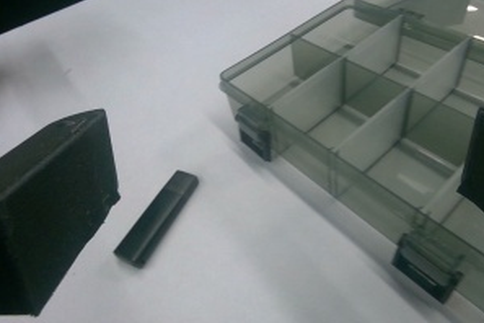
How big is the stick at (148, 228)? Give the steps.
True size ≈ 5.9 cm
Endpoints: (127, 261), (186, 173)
Size in pixels = √((186 - 127)² + (261 - 173)²) = 106 px
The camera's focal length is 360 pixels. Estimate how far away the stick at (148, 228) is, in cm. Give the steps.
Distance = focal length × true size / size in pixels = 360 × 5.9 / 106 = 20.0 cm
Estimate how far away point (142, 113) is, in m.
0.279
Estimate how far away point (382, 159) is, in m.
0.214
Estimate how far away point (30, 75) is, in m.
0.344
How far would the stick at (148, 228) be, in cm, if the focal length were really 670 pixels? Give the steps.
Distance = focal length × true size / size in pixels = 670 × 5.9 / 106 = 37.3 cm
